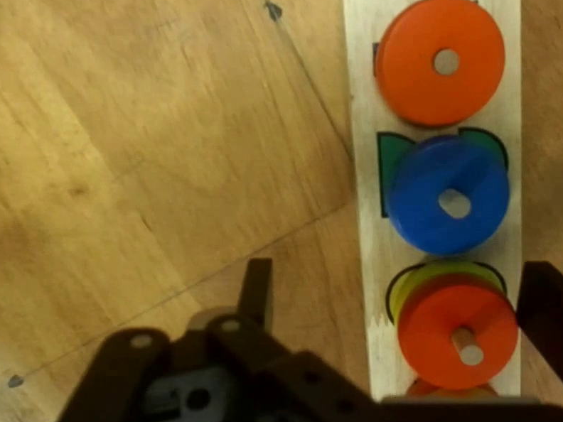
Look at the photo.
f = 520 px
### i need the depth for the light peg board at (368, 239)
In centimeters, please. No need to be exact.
About 17 centimeters

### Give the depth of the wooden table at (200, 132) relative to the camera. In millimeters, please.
About 180 millimeters

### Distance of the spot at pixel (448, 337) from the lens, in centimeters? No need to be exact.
About 16 centimeters

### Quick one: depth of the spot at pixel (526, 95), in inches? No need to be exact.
About 7 inches

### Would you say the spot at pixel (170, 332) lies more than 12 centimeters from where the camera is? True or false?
True

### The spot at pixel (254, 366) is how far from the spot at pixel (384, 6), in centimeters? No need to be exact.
About 11 centimeters

